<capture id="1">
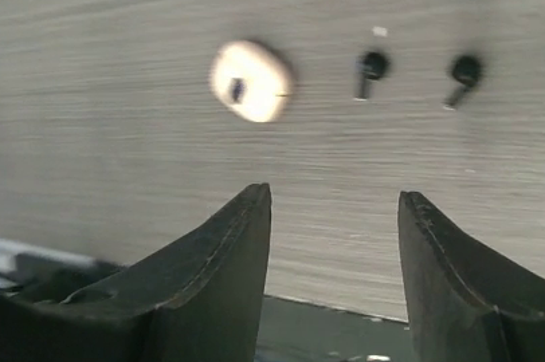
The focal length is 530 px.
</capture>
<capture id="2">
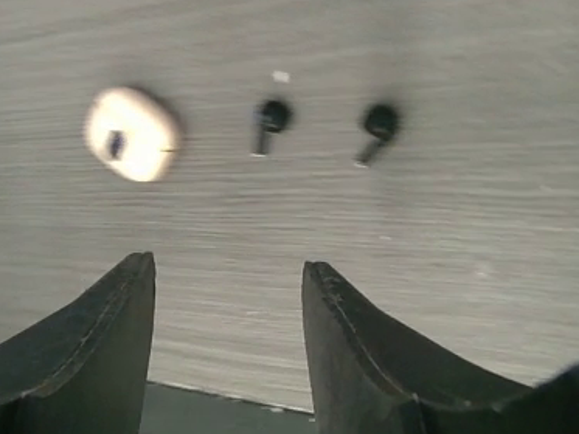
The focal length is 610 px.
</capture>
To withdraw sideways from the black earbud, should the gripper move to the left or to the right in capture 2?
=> left
